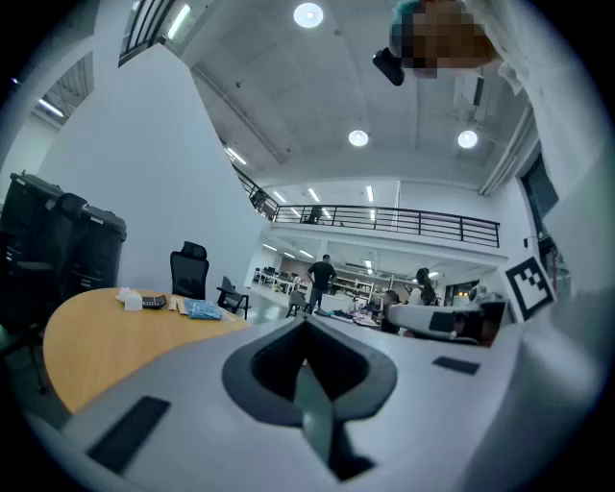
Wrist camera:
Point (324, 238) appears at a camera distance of 401cm.
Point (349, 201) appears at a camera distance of 648cm.
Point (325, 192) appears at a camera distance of 638cm.
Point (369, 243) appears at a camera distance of 348cm.
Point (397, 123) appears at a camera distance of 282cm.
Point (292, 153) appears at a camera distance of 493cm.
